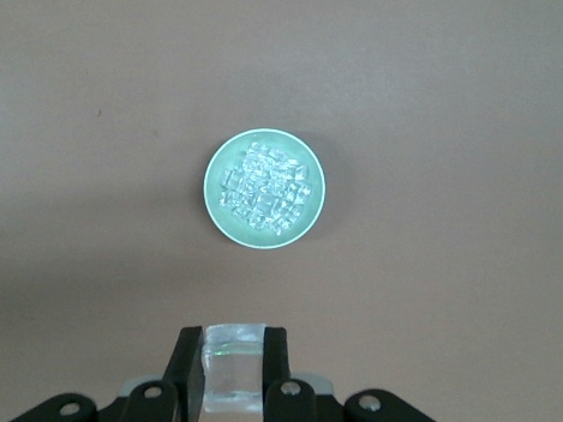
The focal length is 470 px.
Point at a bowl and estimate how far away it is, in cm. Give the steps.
Location: (229, 157)
Edge pixels: (204, 188), (324, 188)
Span in the image = 324 - 204 = 120 px
Actual span ≈ 13.7 cm
Distance = focal length * actual span / span in the image = 470 * 13.7 / 120 = 53.7 cm
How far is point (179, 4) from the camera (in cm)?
54.3
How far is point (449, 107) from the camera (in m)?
0.559
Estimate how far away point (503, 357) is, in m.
0.597
